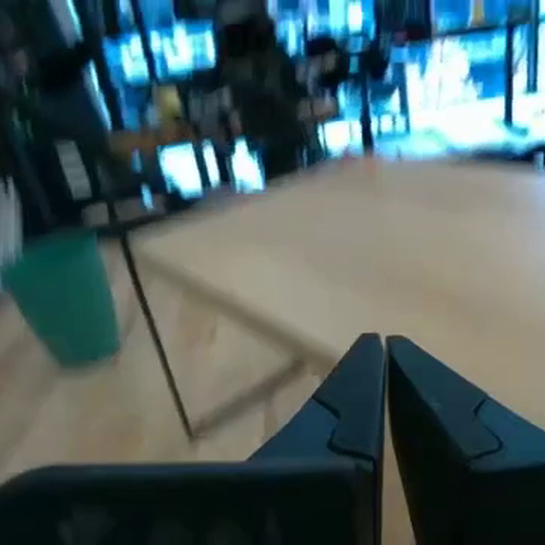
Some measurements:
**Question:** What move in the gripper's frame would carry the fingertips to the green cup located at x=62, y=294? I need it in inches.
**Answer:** left: 9.4, down: 3.8, forward: 10.4

